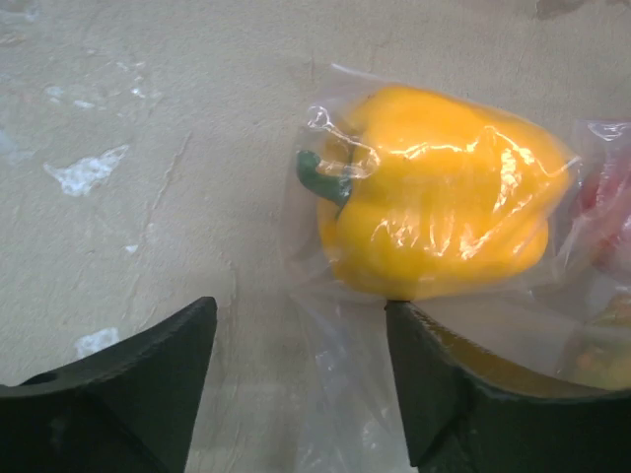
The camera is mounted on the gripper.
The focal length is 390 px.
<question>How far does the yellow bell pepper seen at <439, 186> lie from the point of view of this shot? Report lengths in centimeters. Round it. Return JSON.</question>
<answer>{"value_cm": 11}</answer>
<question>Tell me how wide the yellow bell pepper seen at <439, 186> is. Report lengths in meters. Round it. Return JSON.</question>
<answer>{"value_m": 0.09}</answer>
